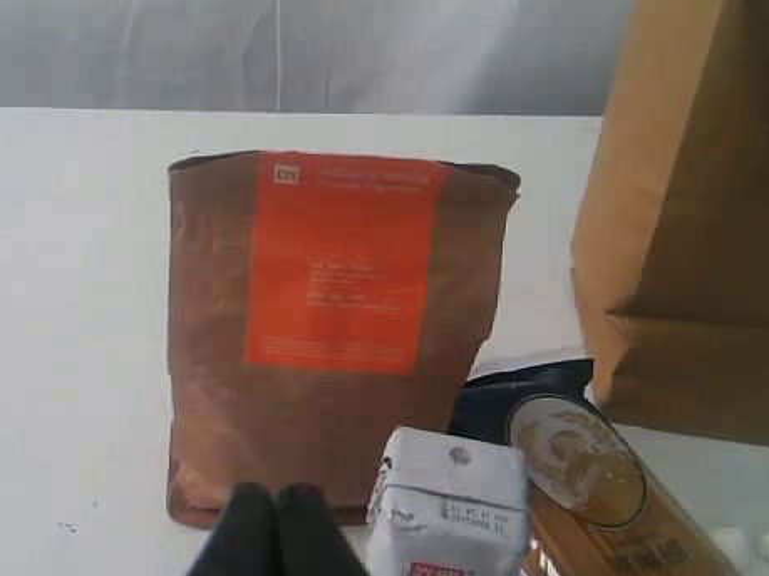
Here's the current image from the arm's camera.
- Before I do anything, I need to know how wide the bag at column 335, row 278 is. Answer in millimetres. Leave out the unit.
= 118
